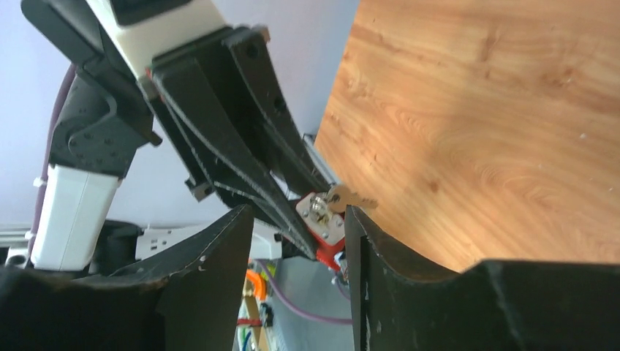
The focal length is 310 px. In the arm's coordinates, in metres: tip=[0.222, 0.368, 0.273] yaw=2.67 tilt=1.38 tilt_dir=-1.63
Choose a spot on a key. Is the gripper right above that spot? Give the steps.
Key: at (341, 197)
Where the gripper would land: (581, 226)
Gap right in the picture ≈ -0.006 m
Gap up in the picture ≈ 0.010 m
Picture right, in the arm's axes = (cos(yaw), sin(yaw)) = (cos(2.67), sin(2.67)) = (-0.891, 0.454)
Picture up, in the arm's axes = (-sin(yaw), cos(yaw)) = (-0.454, -0.891)
Move = gap right × picture right + gap up × picture up = -0.006 × (-0.891, 0.454) + 0.010 × (-0.454, -0.891) = (0.001, -0.012) m
Target = tip + move = (0.222, 0.368) + (0.001, -0.012) = (0.223, 0.356) m
Distance to move = √(0.001² + (-0.012)²) = 0.012 m
Lined up (within 0.02 m)? 0.012 < 0.02, so yes
